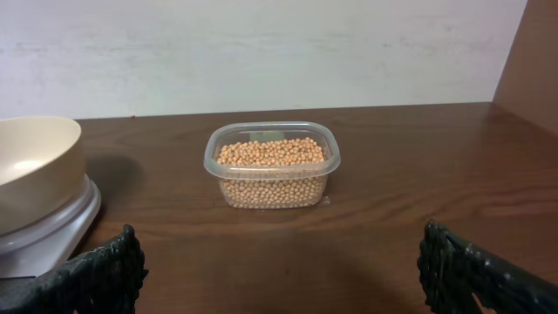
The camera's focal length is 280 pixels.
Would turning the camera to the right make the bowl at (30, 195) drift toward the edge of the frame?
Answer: Yes
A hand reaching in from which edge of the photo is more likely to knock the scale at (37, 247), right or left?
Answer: Left
